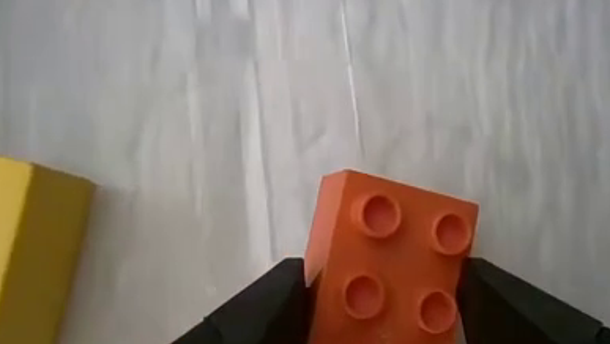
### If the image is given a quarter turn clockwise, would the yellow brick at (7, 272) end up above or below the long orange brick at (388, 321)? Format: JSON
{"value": "above"}

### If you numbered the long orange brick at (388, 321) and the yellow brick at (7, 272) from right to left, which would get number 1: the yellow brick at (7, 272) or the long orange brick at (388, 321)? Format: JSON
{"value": "the long orange brick"}

